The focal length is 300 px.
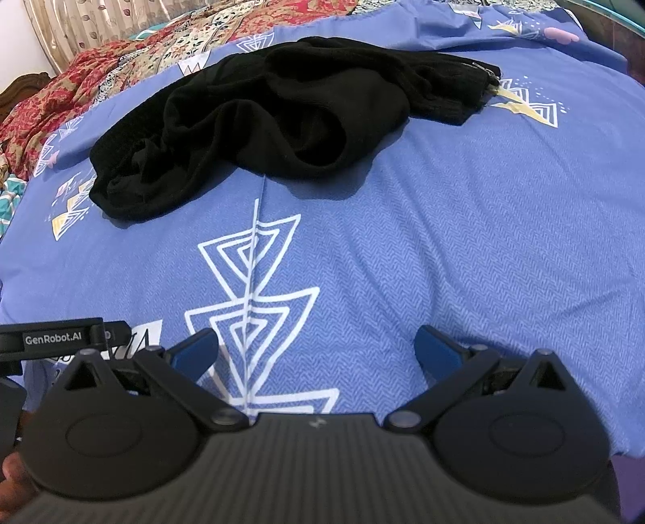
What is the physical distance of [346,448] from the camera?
0.04 metres

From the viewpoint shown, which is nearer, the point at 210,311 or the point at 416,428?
the point at 416,428

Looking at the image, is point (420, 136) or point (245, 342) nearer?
point (245, 342)

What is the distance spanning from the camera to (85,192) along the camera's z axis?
30.1 cm

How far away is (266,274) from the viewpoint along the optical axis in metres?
0.15

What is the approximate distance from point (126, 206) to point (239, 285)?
0.15m

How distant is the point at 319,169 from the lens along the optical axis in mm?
172

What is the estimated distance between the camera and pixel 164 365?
0.07 meters

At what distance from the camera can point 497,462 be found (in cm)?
3.3

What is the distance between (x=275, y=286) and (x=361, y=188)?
3.06 inches

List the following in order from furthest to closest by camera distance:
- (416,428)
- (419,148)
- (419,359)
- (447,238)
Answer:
(419,148)
(447,238)
(419,359)
(416,428)

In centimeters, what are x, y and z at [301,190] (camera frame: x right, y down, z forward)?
(-0.5, -3.6, 18.4)

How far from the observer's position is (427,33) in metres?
0.28

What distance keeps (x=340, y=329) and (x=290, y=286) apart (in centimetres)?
3.4

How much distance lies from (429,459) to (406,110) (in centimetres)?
21.7

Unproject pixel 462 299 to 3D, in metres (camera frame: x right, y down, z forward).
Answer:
(0.069, 0.023, 0.118)

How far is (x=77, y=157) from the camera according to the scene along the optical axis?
1.471 feet
